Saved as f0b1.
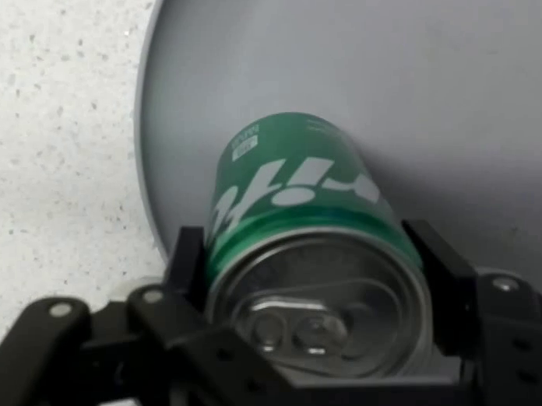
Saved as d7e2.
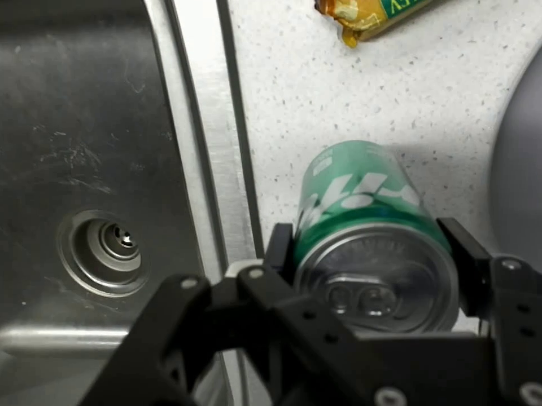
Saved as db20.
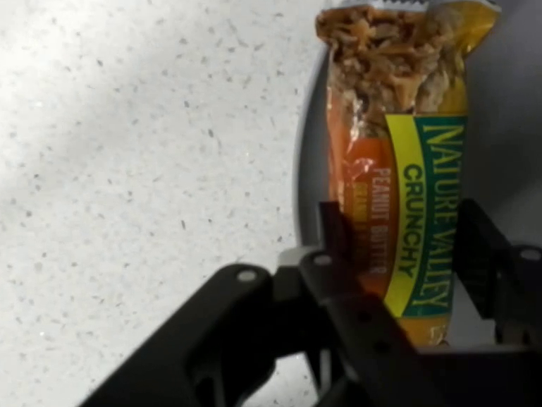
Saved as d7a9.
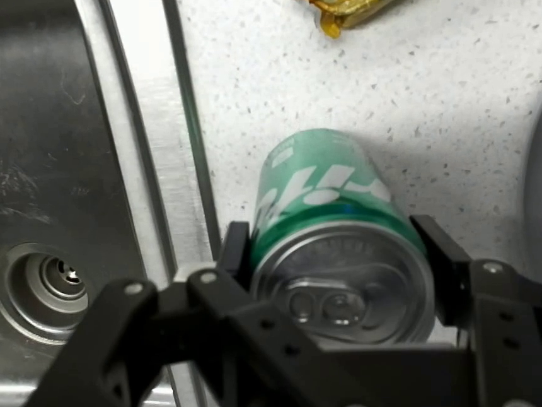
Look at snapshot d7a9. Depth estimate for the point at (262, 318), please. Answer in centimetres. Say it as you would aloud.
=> ten centimetres
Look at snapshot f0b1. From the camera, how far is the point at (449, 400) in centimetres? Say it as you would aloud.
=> ten centimetres
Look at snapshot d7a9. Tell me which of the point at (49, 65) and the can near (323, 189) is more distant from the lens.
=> the point at (49, 65)
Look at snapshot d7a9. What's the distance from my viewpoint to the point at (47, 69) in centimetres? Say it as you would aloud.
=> thirty-six centimetres
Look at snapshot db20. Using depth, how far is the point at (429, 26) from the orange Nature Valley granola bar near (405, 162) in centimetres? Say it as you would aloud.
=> four centimetres
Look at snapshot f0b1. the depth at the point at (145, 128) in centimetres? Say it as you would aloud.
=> twenty-one centimetres
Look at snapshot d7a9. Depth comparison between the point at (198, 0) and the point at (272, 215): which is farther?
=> the point at (198, 0)
